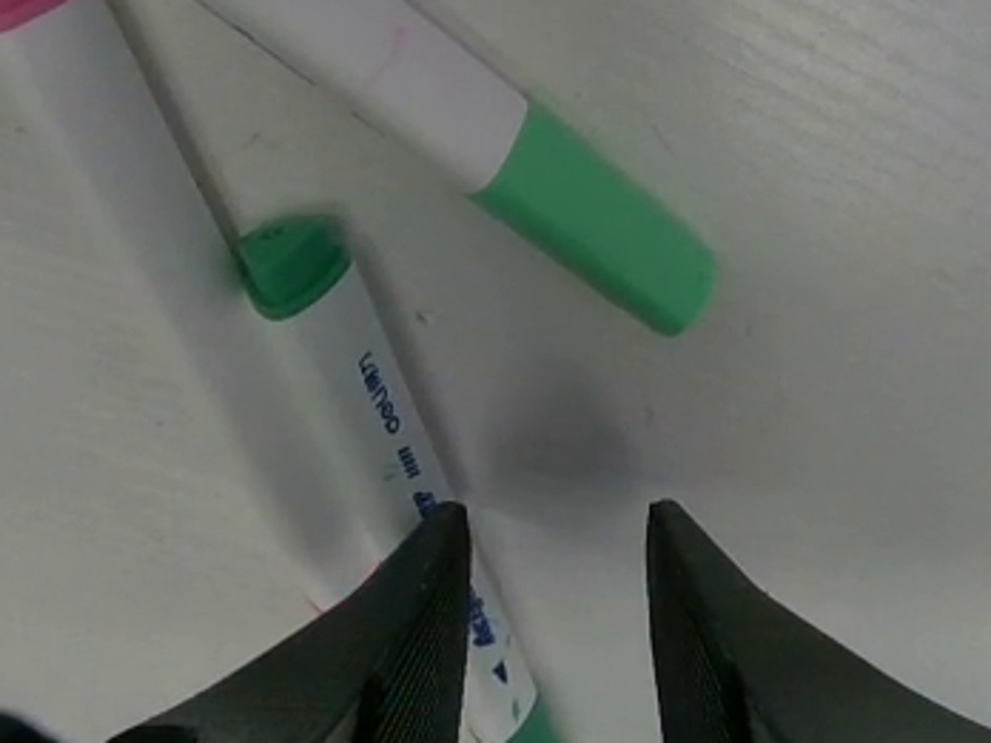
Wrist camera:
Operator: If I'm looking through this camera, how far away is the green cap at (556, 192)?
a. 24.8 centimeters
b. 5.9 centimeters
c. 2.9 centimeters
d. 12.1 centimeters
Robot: d. 12.1 centimeters
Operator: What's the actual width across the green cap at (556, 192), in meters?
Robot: 0.012 meters.
